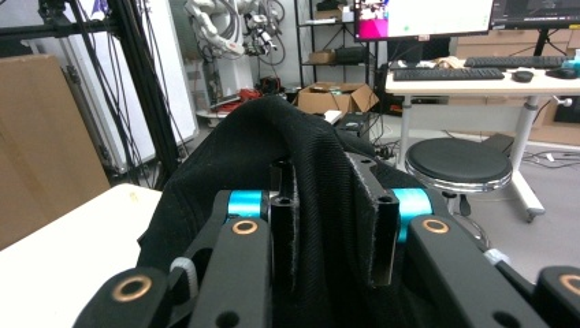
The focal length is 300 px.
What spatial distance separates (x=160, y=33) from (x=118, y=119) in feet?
3.510

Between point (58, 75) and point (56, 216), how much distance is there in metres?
0.785

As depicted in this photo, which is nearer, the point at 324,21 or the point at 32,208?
the point at 32,208

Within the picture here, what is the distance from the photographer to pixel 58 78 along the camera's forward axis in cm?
160.6

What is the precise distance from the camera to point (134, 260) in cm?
47.0

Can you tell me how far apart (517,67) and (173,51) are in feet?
6.680

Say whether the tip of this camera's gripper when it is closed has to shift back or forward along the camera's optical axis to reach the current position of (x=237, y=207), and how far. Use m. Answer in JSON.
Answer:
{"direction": "back", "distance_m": 0.028}

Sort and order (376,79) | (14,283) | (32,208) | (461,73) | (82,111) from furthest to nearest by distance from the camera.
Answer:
(376,79)
(82,111)
(32,208)
(461,73)
(14,283)

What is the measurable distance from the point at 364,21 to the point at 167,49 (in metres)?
1.337

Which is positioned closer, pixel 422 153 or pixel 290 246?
pixel 290 246

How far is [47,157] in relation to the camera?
160.1 centimetres

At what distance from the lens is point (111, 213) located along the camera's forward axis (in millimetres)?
598

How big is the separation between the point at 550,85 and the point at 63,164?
7.705 feet

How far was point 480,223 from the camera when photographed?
139.5 centimetres

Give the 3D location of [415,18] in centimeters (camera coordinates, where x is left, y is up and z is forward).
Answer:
(-60.4, 70.2, 141.6)

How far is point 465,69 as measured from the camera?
52.83 inches

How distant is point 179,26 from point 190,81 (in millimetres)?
482

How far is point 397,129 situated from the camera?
2.423 meters

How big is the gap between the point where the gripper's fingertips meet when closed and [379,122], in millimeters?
2603

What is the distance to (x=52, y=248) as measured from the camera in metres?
0.523

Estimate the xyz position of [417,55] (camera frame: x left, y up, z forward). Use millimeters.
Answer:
(-677, 576, 1556)

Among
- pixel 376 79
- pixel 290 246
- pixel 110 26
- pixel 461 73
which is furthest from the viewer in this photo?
pixel 376 79

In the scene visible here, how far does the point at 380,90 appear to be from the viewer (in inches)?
105.70

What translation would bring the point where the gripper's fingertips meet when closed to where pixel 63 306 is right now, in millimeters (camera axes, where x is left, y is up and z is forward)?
(319, -188, 293)

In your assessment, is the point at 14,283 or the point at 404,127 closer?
the point at 14,283

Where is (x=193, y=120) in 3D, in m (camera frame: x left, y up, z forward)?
(0.754, 0.344, 2.338)

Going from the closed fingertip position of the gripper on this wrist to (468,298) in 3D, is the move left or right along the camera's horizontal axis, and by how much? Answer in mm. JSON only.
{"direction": "right", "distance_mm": 22}
